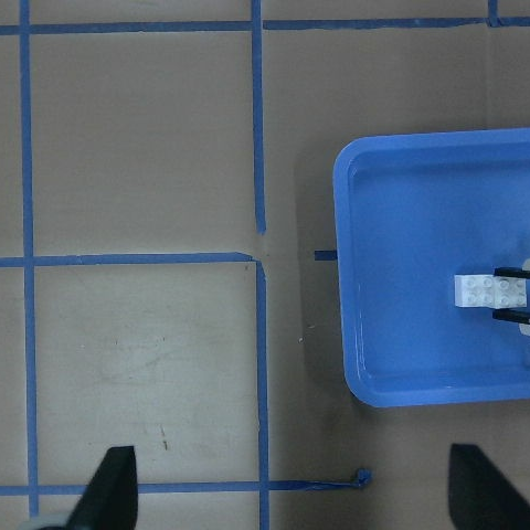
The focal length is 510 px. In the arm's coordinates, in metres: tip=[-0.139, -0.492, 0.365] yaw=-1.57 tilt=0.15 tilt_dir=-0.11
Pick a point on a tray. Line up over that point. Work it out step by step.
Tray: at (437, 207)
Going straight down, the gripper lands at: (265, 334)
Gap right in the picture ≈ 0.182 m
Gap up in the picture ≈ 0.128 m
Picture right, in the arm's axes = (cos(yaw), sin(yaw)) = (cos(-1.57), sin(-1.57)) = (0.001, -1.000)
Picture up, in the arm's axes = (-sin(yaw), cos(yaw)) = (1.000, 0.001)
Move = gap right × picture right + gap up × picture up = 0.182 × (0.001, -1.000) + 0.128 × (1.000, 0.001) = (0.128, -0.182) m
New position = tip + move = (-0.139, -0.492) + (0.128, -0.182) = (-0.011, -0.674) m
Length of the move = √(0.128² + (-0.182)²) = 0.223 m
Lined up already (within 0.02 m)? 0.223 ≥ 0.02, so no
